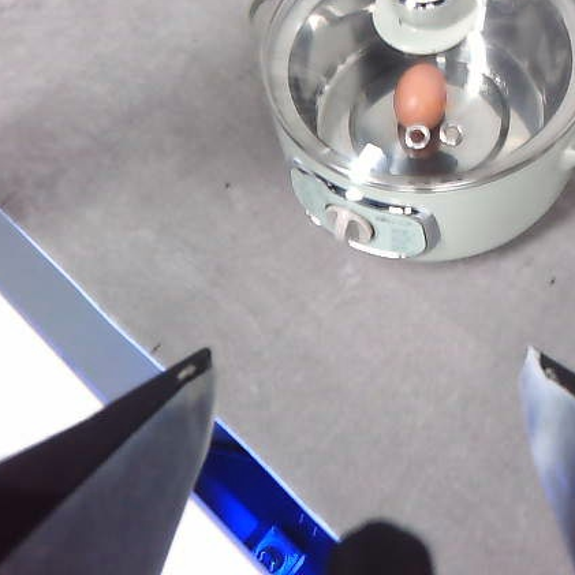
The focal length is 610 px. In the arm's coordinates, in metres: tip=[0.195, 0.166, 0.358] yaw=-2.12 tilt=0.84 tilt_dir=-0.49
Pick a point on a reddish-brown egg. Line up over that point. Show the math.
Reddish-brown egg: pixel (421, 94)
Spot straight below the gripper: (396, 499)
Offset right in the image ≈ 0.024 m
Offset up in the image ≈ 0.264 m
Image right, in the arm's axes = (cos(yaw), sin(yaw)) = (cos(-2.12), sin(-2.12)) = (-0.522, -0.853)
Image up, in the arm's axes = (-sin(yaw), cos(yaw)) = (0.853, -0.522)
Move = offset right × image right + offset up × image up = 0.024 × (-0.522, -0.853) + 0.264 × (0.853, -0.522) = (0.213, -0.158) m
Target = tip + move = (0.195, 0.166) + (0.213, -0.158) = (0.408, 0.008) m
Distance to move = √(0.213² + (-0.158)²) = 0.265 m
Already lined up (within 0.02 m)? 0.265 ≥ 0.02, so no
